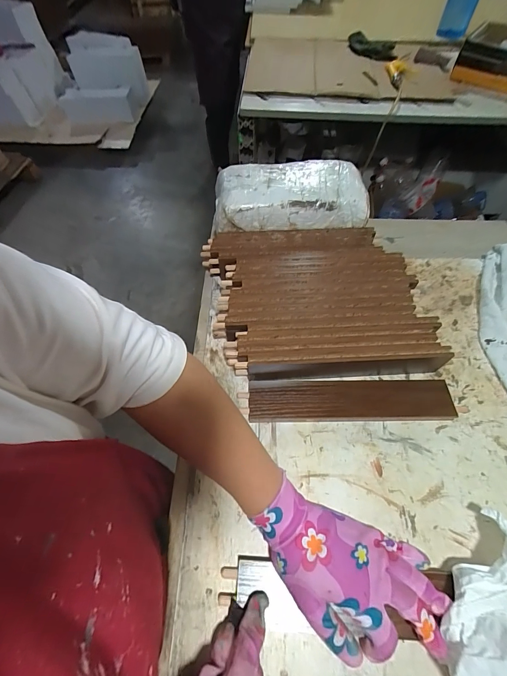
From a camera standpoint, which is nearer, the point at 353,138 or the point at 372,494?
the point at 372,494

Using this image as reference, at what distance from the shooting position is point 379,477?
1.160 feet

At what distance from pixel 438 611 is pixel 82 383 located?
358 mm

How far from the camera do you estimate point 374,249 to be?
1.575ft

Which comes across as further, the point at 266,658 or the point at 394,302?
the point at 394,302

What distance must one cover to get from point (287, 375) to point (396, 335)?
5.92 inches

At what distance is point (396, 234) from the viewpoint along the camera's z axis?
575 millimetres

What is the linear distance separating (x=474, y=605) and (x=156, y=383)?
328mm

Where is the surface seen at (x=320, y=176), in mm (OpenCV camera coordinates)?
(107, -258, 488)

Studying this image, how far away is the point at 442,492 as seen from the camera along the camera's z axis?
0.345 m

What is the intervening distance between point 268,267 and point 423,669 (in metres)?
0.461

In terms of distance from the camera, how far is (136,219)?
225.2 cm

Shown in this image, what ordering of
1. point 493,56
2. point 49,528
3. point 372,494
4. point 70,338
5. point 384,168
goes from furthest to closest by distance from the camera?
point 384,168
point 493,56
point 372,494
point 70,338
point 49,528

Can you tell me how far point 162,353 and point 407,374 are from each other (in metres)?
0.340

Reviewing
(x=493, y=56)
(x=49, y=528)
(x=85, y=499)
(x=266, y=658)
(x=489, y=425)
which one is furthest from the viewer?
(x=493, y=56)

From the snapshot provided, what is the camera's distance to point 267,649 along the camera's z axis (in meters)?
0.274

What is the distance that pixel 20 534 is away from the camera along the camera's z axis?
13.2 cm

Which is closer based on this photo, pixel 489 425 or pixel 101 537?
pixel 101 537

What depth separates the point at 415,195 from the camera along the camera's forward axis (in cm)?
124.4

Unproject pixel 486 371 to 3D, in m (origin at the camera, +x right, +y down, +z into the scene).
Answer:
(0.324, 0.047, 0.425)

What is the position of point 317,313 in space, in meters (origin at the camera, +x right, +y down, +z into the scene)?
(0.087, -0.034, 0.414)

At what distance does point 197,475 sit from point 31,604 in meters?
0.230

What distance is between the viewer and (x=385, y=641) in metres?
0.247
